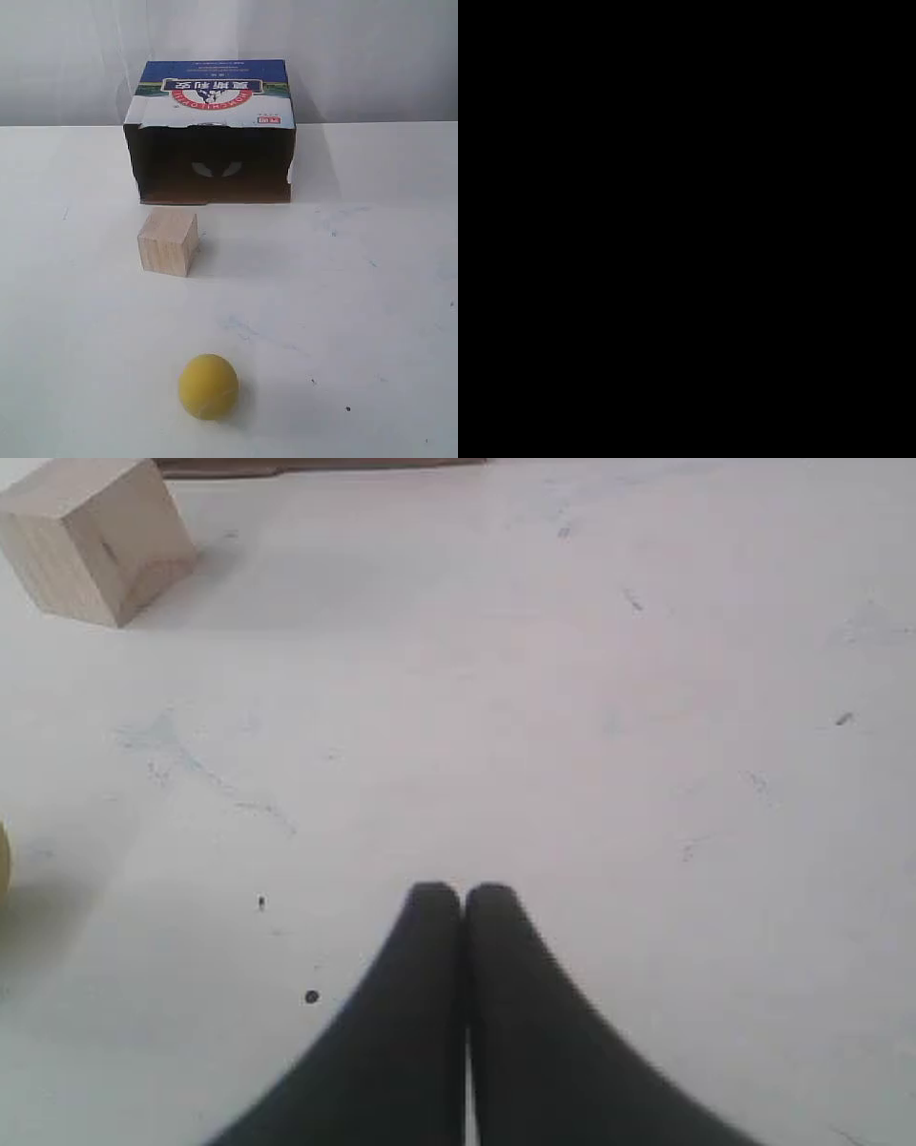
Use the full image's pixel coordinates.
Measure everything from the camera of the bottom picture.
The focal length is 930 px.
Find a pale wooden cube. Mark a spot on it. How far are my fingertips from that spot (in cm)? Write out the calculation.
Where the fingertips would meet: pixel (444, 952), depth: about 12.0 cm
Pale wooden cube: pixel (88, 534), depth: about 43.6 cm
Forward = object depth - fingertip depth = 43.6 - 12.0 = 31.6 cm
Right of the fingertips: about -16.7 cm
Down from the fingertips: about -11.0 cm
Distance = sqrt(forward^2 + right^2 + down^2) = sqrt(31.6^2 + (-16.7)^2 + (-11.0)^2) = 37.4 cm
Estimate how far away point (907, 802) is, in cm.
30.2
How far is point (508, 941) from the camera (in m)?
0.098
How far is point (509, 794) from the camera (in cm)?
32.9
